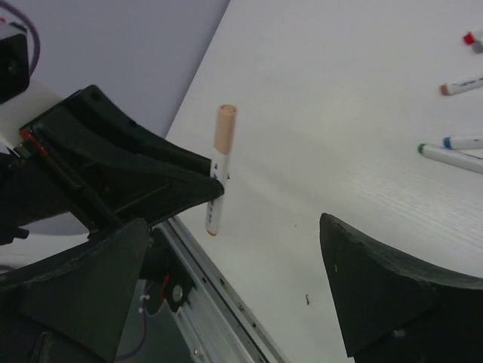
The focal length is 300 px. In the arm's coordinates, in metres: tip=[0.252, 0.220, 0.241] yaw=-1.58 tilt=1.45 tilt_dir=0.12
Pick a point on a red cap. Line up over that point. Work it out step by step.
Red cap: pixel (469, 38)
Where the gripper would land: (400, 281)
Offset right in the image: about 0.130 m
Offset up in the image: about 0.212 m
Image right, in the arm's axes = (cos(yaw), sin(yaw)) = (cos(-1.58), sin(-1.58)) = (-0.009, -1.000)
Image up, in the arm's axes = (-sin(yaw), cos(yaw)) = (1.000, -0.009)
Move = offset right * image right + offset up * image up = 0.130 * (-0.009, -1.000) + 0.212 * (1.000, -0.009) = (0.211, -0.132) m
Target = tip + move = (0.252, 0.220) + (0.211, -0.132) = (0.463, 0.088) m
Length of the move = sqrt(0.211^2 + (-0.132)^2) = 0.249 m
Lined up before the move (within 0.02 m)? 0.249 >= 0.02, so no
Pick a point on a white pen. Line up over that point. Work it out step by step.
White pen: pixel (227, 111)
Where the gripper would land: (400, 281)
Offset right in the image: about -0.005 m
Offset up in the image: about 0.077 m
Image right, in the arm's axes = (cos(yaw), sin(yaw)) = (cos(-1.58), sin(-1.58)) = (-0.009, -1.000)
Image up, in the arm's axes = (-sin(yaw), cos(yaw)) = (1.000, -0.009)
Move = offset right * image right + offset up * image up = -0.005 * (-0.009, -1.000) + 0.077 * (1.000, -0.009) = (0.077, 0.004) m
Target = tip + move = (0.252, 0.220) + (0.077, 0.004) = (0.329, 0.224) m
Length of the move = sqrt(0.077^2 + 0.004^2) = 0.077 m
Lined up before the move (within 0.02 m)? 0.077 >= 0.02, so no
